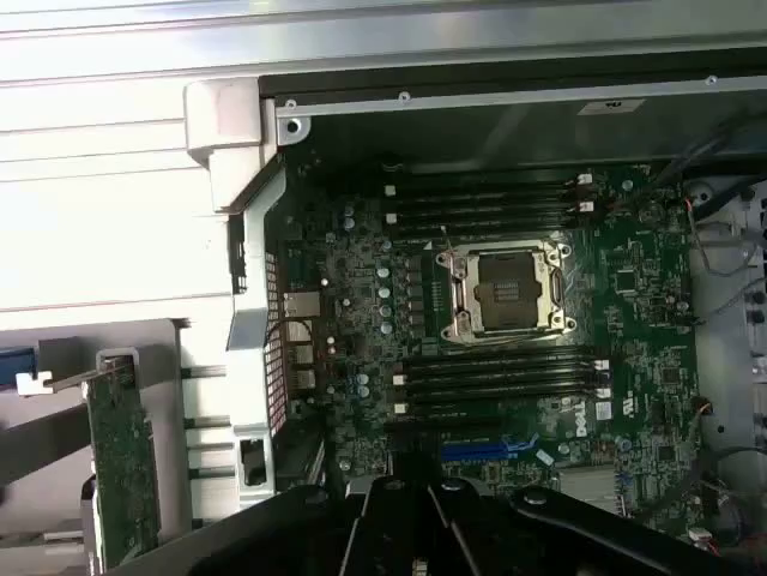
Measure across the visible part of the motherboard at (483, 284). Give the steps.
True span ≈ 23.4 cm
Edges: (481, 175), (488, 485)
Span in pixels = √((488 − 481)² + (485 − 175)²) = 310 px
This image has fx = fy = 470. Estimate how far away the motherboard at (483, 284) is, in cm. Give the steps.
Distance from the camera = focal length × true span / span in pixels = 470 × 23.4 / 310 = 35.5 cm
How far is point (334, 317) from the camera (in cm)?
35.5
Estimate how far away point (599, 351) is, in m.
0.352
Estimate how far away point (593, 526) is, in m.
0.089
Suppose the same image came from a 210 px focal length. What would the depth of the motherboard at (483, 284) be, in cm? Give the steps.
Distance from the camera = focal length × true span / span in pixels = 210 × 23.4 / 310 = 15.9 cm
